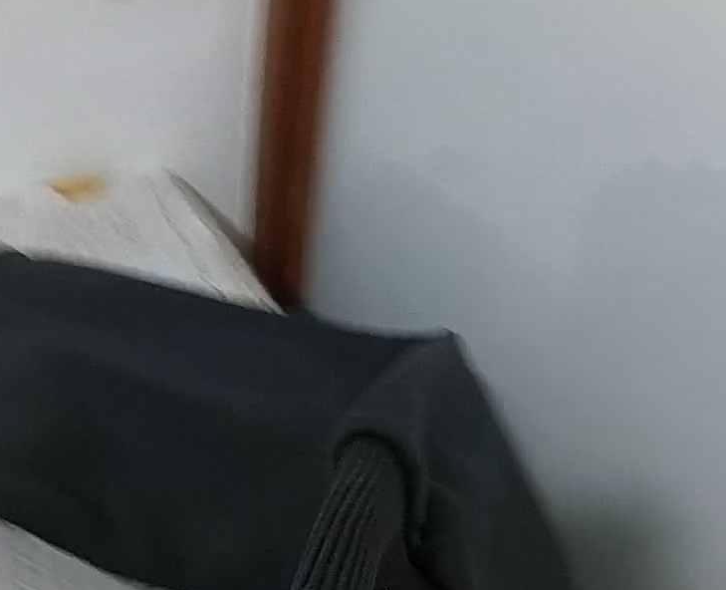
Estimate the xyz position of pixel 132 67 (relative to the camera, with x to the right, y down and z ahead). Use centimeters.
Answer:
(-19.4, -21.0, 48.9)

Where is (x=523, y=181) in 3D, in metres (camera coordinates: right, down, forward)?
(0.092, -0.069, 0.347)

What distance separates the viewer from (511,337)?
1.218 ft

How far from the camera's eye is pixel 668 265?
27.6 cm

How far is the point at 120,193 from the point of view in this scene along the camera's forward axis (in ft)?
1.54

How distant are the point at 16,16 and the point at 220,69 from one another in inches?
7.52

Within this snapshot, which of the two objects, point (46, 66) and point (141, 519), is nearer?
point (141, 519)

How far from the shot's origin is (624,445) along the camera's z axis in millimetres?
305

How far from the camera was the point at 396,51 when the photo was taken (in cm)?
42.1

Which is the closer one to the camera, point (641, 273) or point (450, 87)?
point (641, 273)

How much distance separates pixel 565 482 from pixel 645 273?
0.14 metres

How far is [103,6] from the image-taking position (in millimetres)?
450

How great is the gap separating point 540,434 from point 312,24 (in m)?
0.37

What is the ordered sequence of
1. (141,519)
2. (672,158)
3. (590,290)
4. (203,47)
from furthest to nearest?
(203,47) → (590,290) → (672,158) → (141,519)

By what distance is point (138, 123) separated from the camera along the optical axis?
51.4cm

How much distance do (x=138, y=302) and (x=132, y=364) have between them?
57mm

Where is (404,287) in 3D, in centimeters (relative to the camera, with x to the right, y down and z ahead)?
(3.1, -0.6, 46.0)

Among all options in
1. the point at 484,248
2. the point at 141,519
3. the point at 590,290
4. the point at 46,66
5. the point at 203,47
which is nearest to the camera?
the point at 141,519

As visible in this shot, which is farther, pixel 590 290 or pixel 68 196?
pixel 68 196

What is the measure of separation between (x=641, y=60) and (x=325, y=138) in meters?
0.30

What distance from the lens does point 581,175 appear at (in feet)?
1.02

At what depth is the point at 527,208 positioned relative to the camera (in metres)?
0.35

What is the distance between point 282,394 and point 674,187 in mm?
209
